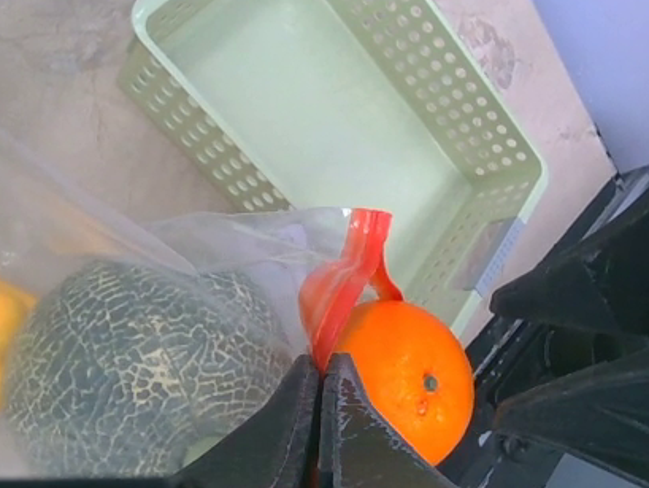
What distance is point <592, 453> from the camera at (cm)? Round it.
22 centimetres
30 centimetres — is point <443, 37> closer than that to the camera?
no
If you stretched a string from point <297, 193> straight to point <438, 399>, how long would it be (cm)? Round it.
27 centimetres
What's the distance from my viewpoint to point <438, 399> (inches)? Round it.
10 inches
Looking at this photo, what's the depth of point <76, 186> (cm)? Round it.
40 centimetres
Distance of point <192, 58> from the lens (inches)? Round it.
18 inches
